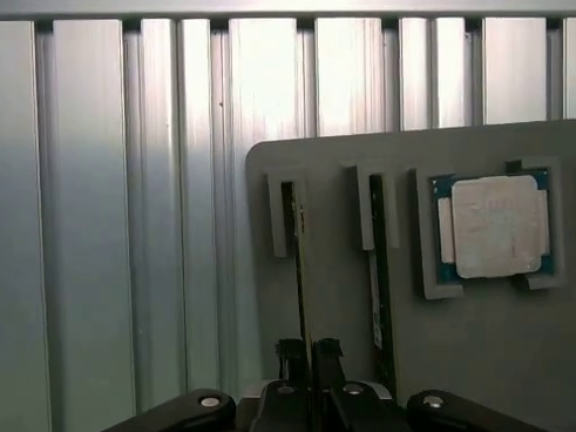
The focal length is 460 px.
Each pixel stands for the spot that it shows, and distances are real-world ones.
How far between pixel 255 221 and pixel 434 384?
0.370ft

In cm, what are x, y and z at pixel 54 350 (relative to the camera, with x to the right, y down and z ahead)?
(-10.9, 6.3, 21.1)

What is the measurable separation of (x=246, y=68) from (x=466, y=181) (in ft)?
0.36

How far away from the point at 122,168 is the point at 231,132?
0.174 feet

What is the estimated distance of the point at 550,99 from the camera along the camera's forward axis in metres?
0.22

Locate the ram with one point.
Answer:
(299,268)

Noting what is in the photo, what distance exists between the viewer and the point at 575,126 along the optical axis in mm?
218

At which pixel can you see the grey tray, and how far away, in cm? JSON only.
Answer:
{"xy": [490, 338], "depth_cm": 21.7}

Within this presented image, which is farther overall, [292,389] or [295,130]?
[295,130]

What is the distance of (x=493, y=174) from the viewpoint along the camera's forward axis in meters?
0.21

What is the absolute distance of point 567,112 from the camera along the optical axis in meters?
0.22

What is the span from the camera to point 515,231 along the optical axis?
20.2cm

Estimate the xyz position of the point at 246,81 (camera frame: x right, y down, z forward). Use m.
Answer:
(-0.019, -0.062, 0.214)

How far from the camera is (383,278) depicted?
19.1cm

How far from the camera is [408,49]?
21.9cm

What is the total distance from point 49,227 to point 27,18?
0.10 m

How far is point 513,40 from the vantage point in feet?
0.72
